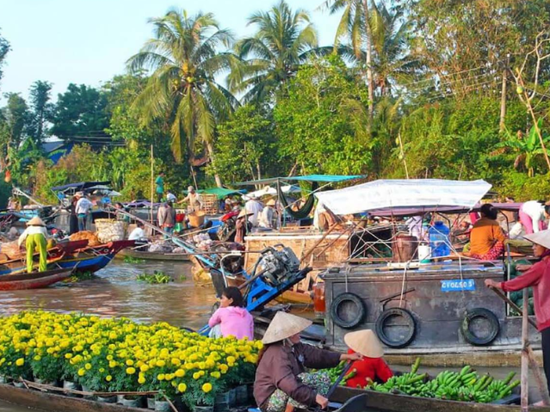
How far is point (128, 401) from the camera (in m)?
6.324
